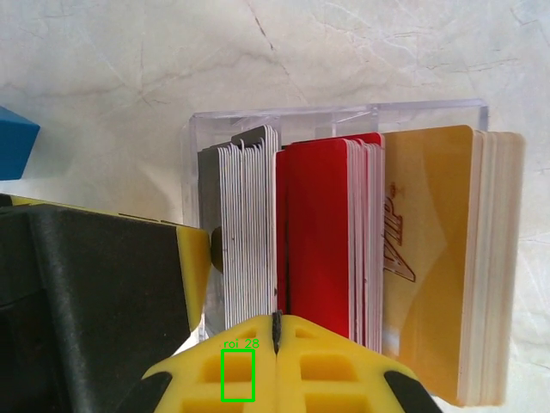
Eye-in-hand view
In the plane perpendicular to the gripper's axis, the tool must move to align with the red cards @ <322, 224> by 0.016 m right and 0.016 m up.
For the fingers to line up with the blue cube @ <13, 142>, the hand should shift 0.129 m left.
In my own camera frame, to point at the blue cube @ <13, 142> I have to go up.
